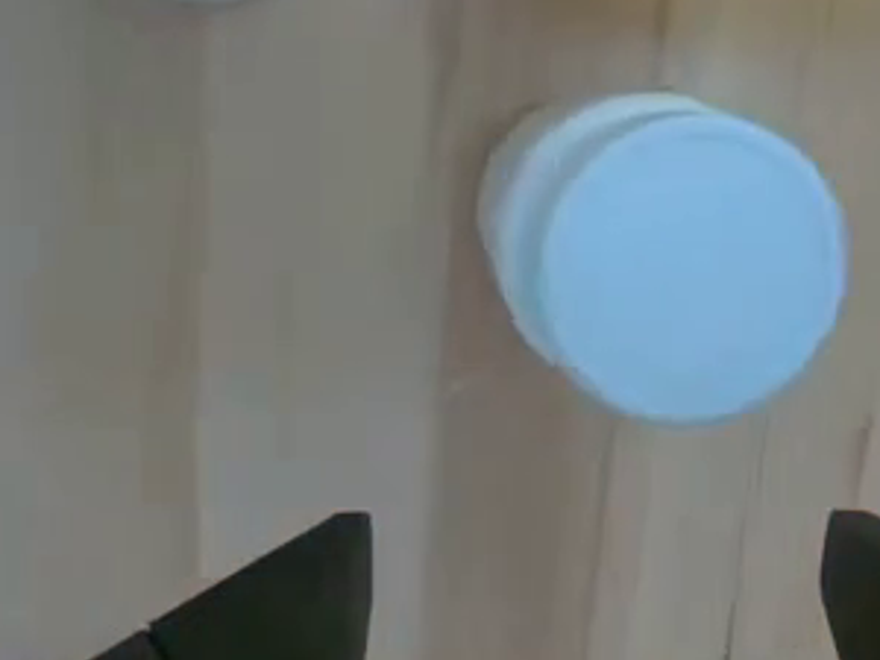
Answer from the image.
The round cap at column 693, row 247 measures 1.3 inches across.
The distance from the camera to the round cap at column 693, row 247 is 4.1 inches.
